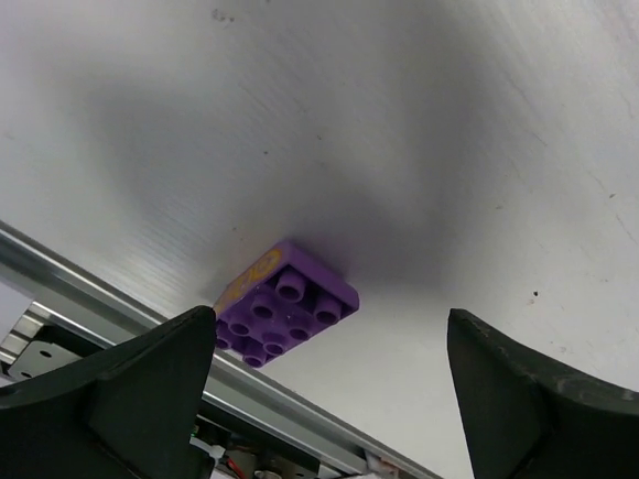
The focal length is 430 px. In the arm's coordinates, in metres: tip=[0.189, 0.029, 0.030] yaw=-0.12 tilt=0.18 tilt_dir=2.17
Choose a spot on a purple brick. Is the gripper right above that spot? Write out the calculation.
Purple brick: pixel (288, 297)
Spot straight below the gripper: (329, 311)
Gap right in the image ~ -0.014 m
Gap up in the image ~ 0.007 m
Image right, in the arm's axes = (cos(yaw), sin(yaw)) = (cos(-0.12), sin(-0.12)) = (0.993, -0.120)
Image up, in the arm's axes = (-sin(yaw), cos(yaw)) = (0.120, 0.993)
Move = gap right * image right + gap up * image up = -0.014 * (0.993, -0.120) + 0.007 * (0.120, 0.993) = (-0.013, 0.009) m
New position = tip + move = (0.189, 0.029) + (-0.013, 0.009) = (0.176, 0.038) m
Length of the move = sqrt((-0.013)**2 + 0.009**2) = 0.016 m
Lined up (within 0.02 m)? 0.016 < 0.02, so yes
